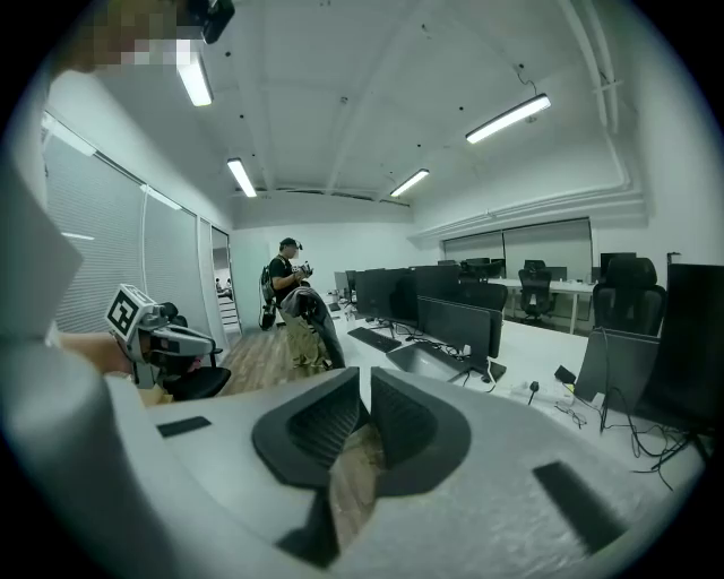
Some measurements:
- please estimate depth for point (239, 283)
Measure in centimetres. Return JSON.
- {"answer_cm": 358.2}
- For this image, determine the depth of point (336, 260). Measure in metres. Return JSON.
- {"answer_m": 4.550}
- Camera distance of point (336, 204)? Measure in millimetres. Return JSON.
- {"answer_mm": 4663}
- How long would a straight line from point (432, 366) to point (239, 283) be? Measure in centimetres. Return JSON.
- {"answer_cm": 442.2}
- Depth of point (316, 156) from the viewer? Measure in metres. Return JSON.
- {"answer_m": 3.067}
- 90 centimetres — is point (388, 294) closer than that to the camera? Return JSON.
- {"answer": false}
